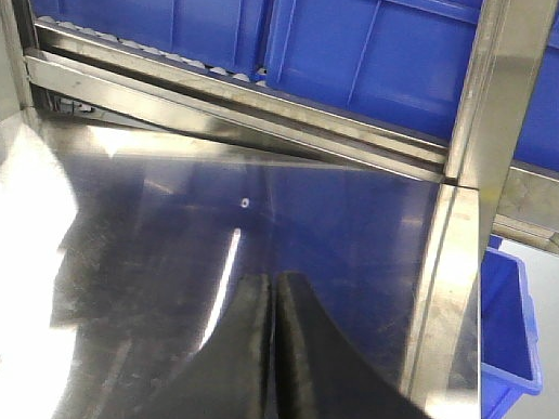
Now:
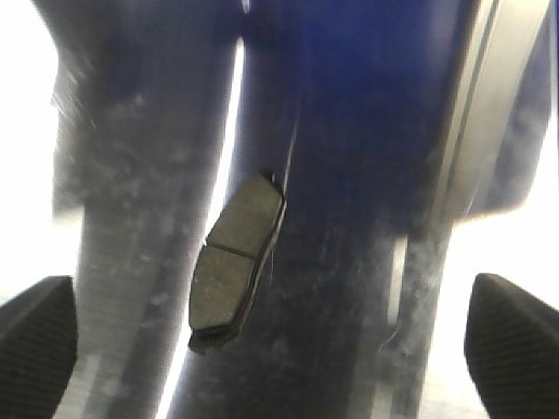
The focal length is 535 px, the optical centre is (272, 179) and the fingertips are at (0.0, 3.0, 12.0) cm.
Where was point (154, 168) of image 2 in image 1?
[157, 308]
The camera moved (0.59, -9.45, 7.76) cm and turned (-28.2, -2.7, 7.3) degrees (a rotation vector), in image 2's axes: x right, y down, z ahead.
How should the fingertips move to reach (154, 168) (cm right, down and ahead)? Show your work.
Match in image 1: (157, 308)
Lens distortion: small
Without the rotation = (157, 308) rotated by (28.2, 2.7, -7.3) degrees = (184, 52)
Parallax in y = 52 - 168 = -116 px
Pixels from centre = 52 - 179 = -127 px
Depth = (focal length × move down - pixels from centre × move ahead) / parallax = (535 × (-9.45) - (-127) × 7.76) / (-116) = (-5055.75 - (-985.52)) / (-116) = -4070.23 / (-116) = 35.1 cm
Right of the camera = (x - centre x) × depth / focal length = (154 - 272) × 35.1 / 535 = -7.7 cm
Down from the camera = (y - centre y) × depth / focal length = (168 - 179) × 35.1 / 535 = -0.7 cm
From the fingertips = (right, down, depth) - fingertips = (-7.7, -0.7, 35.1) - (0.0, 3.0, 12.0) = (-7.7, -3.7, 23.1) cm
Is that point where the fingertips would close? no
